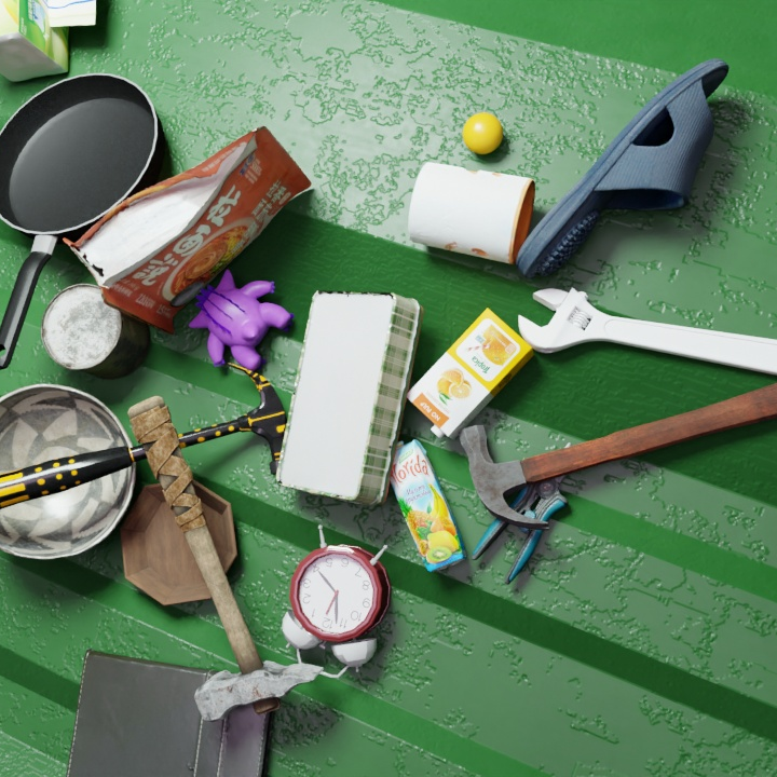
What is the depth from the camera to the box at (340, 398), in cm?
96.9
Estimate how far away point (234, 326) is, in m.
0.99
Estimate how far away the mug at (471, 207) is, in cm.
96.3
